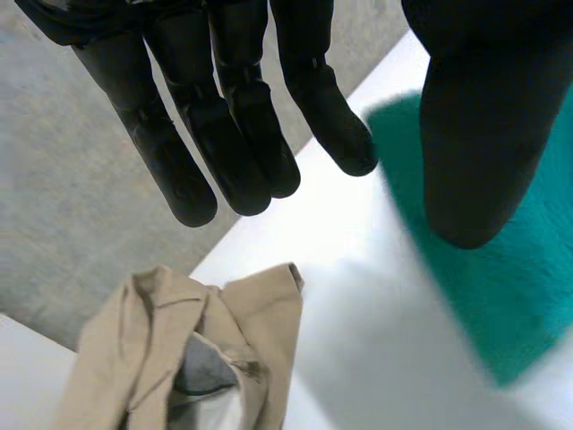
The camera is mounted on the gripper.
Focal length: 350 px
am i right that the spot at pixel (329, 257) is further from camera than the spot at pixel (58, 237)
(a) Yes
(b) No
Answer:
b
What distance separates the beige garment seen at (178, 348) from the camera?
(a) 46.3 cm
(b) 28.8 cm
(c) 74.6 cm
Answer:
b
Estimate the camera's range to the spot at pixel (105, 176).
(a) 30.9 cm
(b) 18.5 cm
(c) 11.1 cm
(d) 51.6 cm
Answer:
d
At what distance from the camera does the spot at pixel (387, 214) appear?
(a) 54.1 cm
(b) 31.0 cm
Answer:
b
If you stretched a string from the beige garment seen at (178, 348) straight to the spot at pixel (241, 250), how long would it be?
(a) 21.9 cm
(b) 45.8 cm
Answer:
a
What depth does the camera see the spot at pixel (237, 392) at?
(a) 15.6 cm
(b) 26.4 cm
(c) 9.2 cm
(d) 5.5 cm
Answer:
b
